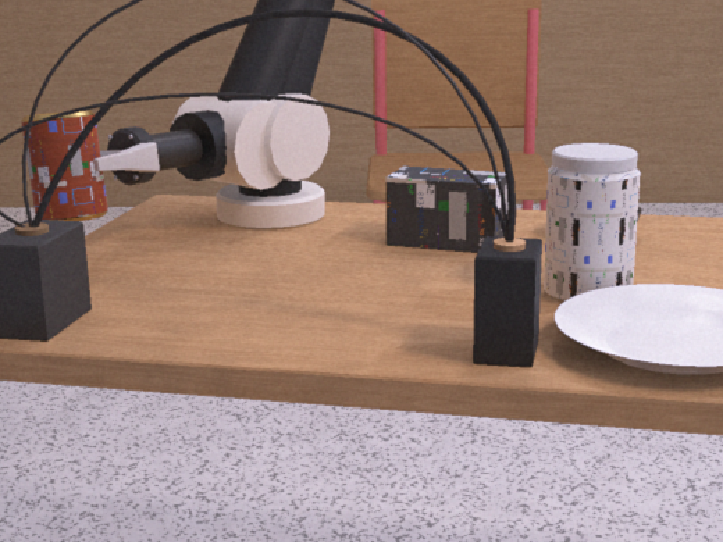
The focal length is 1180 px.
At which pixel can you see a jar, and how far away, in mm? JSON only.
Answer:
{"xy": [590, 218], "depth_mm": 1102}

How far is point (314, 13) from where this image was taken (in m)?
1.013

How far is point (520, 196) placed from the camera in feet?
8.708

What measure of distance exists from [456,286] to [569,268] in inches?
5.05

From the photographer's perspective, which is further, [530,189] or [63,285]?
[530,189]

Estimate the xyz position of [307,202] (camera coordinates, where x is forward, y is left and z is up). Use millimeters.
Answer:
(1435, 65, 83)

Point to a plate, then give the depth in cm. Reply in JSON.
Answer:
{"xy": [680, 327], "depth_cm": 106.0}

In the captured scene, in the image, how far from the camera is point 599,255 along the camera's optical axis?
3.644ft

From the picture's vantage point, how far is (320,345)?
1.043 metres

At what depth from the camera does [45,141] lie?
1.200 metres

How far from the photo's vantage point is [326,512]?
2168 millimetres

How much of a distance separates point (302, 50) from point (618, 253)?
507mm

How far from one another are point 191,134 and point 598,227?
1.650ft

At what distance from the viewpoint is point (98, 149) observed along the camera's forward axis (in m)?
1.235

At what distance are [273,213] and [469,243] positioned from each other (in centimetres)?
25.1

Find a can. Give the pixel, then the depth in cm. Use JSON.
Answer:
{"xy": [81, 174], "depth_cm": 121.3}

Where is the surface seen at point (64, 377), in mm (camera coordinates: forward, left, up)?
(1038, 260, -93)

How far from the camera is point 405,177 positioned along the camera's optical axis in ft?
4.360
